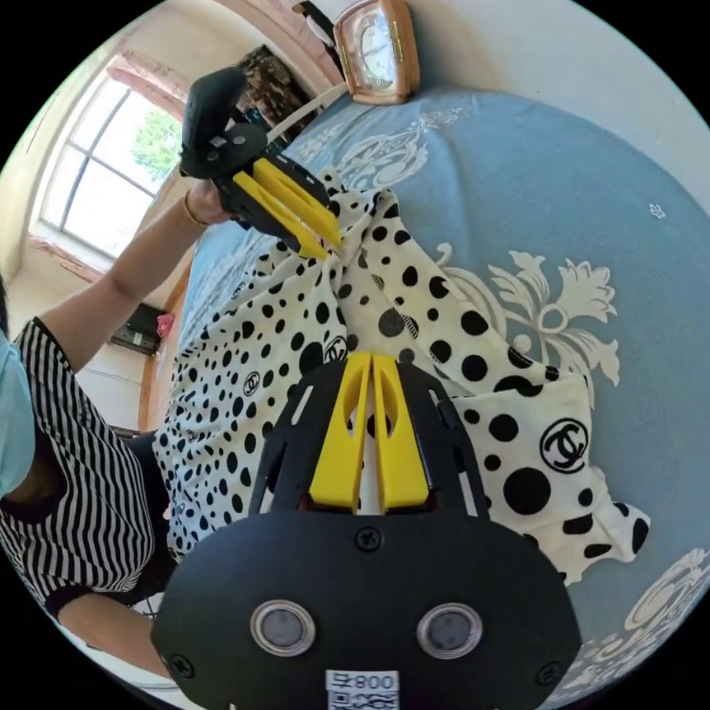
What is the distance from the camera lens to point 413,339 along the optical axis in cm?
19.2

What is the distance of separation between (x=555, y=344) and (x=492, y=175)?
0.684ft

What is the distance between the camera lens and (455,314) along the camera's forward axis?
0.170 m

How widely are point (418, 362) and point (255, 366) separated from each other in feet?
0.728

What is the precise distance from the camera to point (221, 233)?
64.5cm

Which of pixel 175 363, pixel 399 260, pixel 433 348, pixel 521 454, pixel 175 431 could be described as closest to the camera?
pixel 521 454

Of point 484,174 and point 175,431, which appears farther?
point 175,431

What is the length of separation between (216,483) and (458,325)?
38.2 cm

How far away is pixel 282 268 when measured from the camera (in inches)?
12.41

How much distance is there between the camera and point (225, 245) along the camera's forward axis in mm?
568

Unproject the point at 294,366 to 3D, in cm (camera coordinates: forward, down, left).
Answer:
(25.7, 1.3, 6.9)

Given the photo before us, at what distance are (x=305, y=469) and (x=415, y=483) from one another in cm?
3.4

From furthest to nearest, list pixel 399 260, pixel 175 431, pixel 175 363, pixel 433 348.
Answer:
pixel 175 363 → pixel 175 431 → pixel 399 260 → pixel 433 348

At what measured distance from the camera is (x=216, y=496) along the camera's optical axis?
0.902 feet

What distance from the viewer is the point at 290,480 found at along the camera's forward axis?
0.062m

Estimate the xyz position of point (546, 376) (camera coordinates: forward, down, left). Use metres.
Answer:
(0.126, 0.014, -0.132)

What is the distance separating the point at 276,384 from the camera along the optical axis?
0.266 meters

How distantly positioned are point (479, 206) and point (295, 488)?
0.901ft

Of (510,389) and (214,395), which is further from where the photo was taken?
(214,395)

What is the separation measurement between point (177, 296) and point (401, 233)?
13.924 feet

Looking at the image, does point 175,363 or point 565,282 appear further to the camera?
point 175,363

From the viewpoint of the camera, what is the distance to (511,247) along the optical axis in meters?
0.164

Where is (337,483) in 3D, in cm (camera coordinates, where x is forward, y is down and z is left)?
(6.2, 3.8, 0.5)
